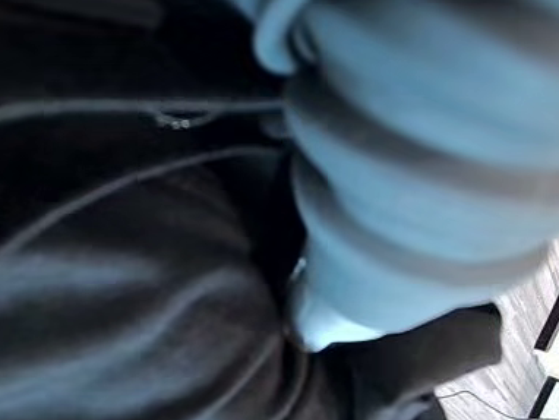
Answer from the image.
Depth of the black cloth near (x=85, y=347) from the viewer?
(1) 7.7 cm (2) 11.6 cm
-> 1
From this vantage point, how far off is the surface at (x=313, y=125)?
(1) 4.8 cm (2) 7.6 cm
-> 2
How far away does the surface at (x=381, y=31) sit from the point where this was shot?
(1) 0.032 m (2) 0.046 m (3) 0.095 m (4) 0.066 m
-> 4
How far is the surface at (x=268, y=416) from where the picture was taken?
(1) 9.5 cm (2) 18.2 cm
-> 1
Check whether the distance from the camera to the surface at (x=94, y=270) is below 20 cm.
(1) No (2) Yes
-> 2
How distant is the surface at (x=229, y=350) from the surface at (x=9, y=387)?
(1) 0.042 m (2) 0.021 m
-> 1
